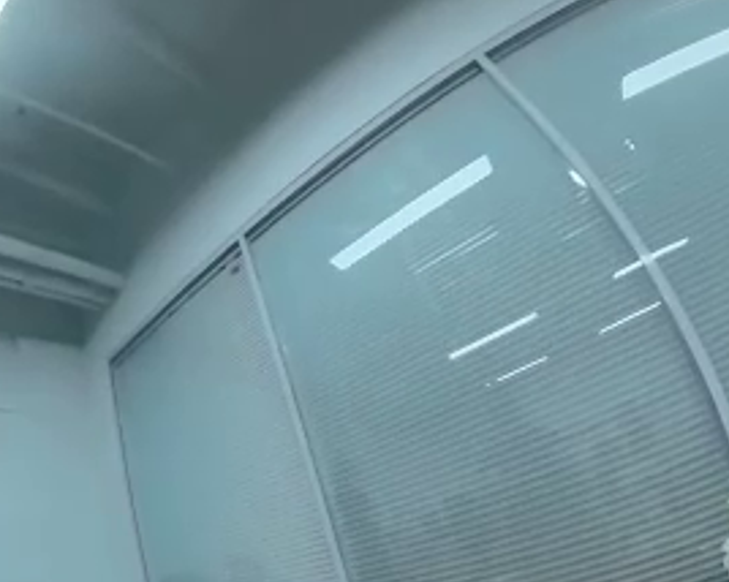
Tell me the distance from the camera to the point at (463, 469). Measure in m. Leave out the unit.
1.03
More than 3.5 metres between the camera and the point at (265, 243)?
no
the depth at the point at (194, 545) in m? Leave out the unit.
1.30
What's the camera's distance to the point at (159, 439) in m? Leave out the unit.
1.58
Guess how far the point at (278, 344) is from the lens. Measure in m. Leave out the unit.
1.43
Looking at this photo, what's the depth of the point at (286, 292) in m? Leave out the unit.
1.49
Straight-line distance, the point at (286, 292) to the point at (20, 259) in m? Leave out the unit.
1.36
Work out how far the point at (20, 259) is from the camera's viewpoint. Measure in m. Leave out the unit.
1.61
